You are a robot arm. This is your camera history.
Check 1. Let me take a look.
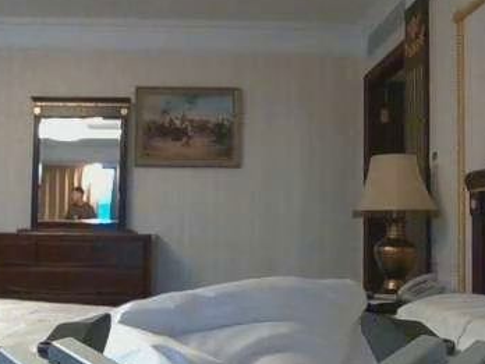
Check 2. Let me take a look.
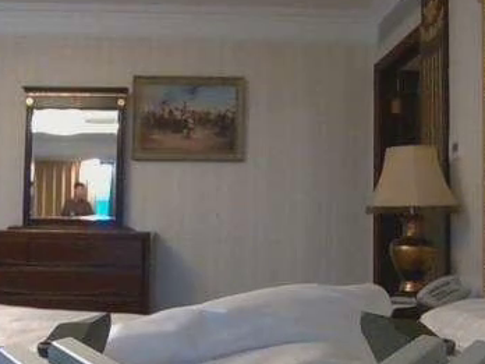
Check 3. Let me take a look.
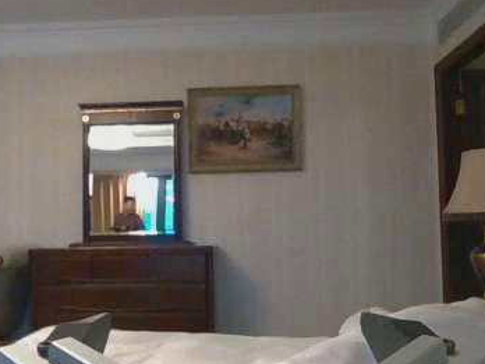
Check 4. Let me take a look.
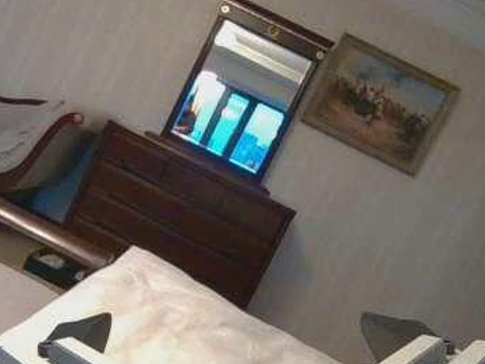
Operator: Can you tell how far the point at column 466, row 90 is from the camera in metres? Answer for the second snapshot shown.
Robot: 2.63
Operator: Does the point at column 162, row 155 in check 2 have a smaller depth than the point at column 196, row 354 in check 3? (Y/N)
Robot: N
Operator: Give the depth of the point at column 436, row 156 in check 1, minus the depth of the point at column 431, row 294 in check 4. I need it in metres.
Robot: -0.58
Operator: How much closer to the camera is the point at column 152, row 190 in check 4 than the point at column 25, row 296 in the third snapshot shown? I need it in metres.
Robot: 0.54
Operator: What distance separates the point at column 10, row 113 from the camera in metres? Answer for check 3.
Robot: 3.82
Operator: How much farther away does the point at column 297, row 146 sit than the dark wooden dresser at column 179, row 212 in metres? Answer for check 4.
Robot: 0.47
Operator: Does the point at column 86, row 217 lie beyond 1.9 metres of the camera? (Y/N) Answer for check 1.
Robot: Y
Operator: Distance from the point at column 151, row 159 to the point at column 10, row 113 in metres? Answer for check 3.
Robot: 1.07
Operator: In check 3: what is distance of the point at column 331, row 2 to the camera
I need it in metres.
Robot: 3.69
